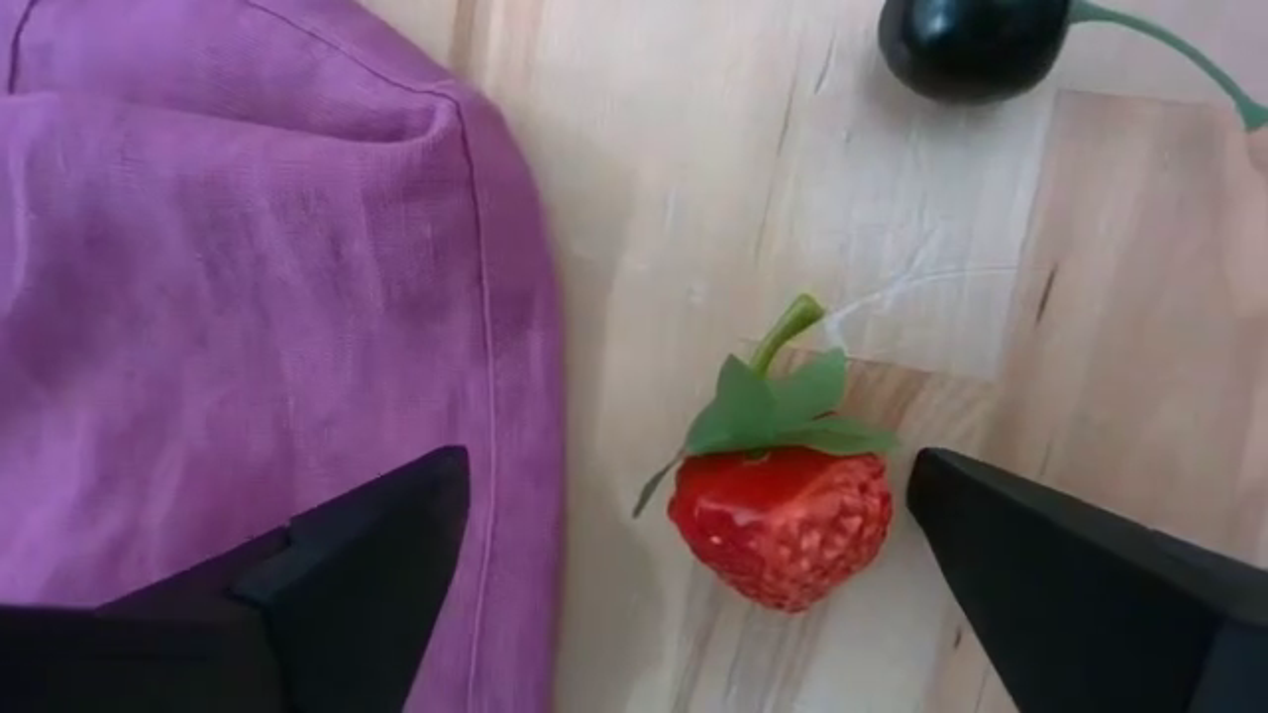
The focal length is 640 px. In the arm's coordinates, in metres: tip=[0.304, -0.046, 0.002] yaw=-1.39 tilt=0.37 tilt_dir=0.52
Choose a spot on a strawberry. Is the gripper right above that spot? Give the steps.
Strawberry: pixel (777, 513)
Where the gripper would land: (699, 474)
Offset right in the picture ≈ 0.013 m
Offset up in the picture ≈ -0.003 m
Picture right, in the arm's axes = (cos(yaw), sin(yaw)) = (cos(-1.39), sin(-1.39)) = (0.180, -0.984)
Picture up, in the arm's axes = (-sin(yaw), cos(yaw)) = (0.984, 0.180)
Move = offset right · picture right + offset up · picture up = 0.013 · (0.180, -0.984) + (-0.003) · (0.984, 0.180) = (-0.001, -0.013) m
Goal = tip + move = (0.304, -0.046) + (-0.001, -0.013) = (0.303, -0.059) m
Distance to move = √((-0.001)² + (-0.013)²) = 0.013 m
Lined up (within 0.02 m)? 0.013 < 0.02, so yes
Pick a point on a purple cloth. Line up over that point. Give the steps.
Purple cloth: pixel (220, 298)
Where the gripper would land: (699, 474)
Offset right in the picture ≈ -0.082 m
Offset up in the picture ≈ 0.030 m
Picture right, in the arm's axes = (cos(yaw), sin(yaw)) = (cos(-1.39), sin(-1.39)) = (0.180, -0.984)
Picture up, in the arm's axes = (-sin(yaw), cos(yaw)) = (0.984, 0.180)
Move = offset right · picture right + offset up · picture up = -0.082 · (0.180, -0.984) + 0.030 · (0.984, 0.180) = (0.015, 0.086) m
Goal = tip + move = (0.304, -0.046) + (0.015, 0.086) = (0.319, 0.040) m
Distance to move = √(0.015² + 0.086²) = 0.087 m
Already lined up (within 0.02 m)? 0.087 ≥ 0.02, so no
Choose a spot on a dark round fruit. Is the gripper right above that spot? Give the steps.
Dark round fruit: pixel (975, 46)
Where the gripper would land: (699, 474)
Offset right in the picture ≈ 0.042 m
Offset up in the picture ≈ 0.065 m
Picture right, in the arm's axes = (cos(yaw), sin(yaw)) = (cos(-1.39), sin(-1.39)) = (0.180, -0.984)
Picture up, in the arm's axes = (-sin(yaw), cos(yaw)) = (0.984, 0.180)
Move = offset right · picture right + offset up · picture up = 0.042 · (0.180, -0.984) + 0.065 · (0.984, 0.180) = (0.072, -0.030) m
Goal = tip + move = (0.304, -0.046) + (0.072, -0.030) = (0.376, -0.076) m
Distance to move = √(0.072² + (-0.030)²) = 0.078 m
Lined up (within 0.02 m)? 0.078 ≥ 0.02, so no
